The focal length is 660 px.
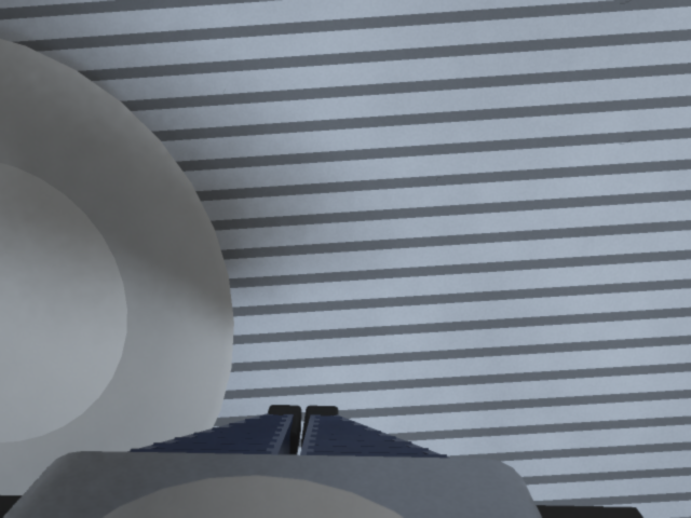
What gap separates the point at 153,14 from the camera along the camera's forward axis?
20.4 centimetres

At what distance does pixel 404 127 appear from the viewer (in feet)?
0.69

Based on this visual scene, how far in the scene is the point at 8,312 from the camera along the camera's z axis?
0.22m

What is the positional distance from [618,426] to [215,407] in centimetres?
14.0

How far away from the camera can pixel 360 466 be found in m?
0.11

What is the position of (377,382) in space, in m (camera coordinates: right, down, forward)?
(0.011, 0.043, 0.230)

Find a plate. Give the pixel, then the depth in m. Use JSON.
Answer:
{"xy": [38, 273], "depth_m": 0.218}

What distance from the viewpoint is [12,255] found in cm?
21.7

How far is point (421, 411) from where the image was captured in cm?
23.2

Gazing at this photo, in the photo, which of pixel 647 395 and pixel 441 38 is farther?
pixel 647 395

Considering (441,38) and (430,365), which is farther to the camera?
(430,365)

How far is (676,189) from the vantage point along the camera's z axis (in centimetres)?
21.5

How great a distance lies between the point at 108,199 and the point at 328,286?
0.08 metres

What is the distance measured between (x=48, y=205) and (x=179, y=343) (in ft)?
0.20

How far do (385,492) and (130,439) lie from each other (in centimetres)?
14.4

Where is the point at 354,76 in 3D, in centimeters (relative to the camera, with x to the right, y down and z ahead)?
(0.3, -5.8, 20.8)

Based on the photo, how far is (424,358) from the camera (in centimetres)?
22.8
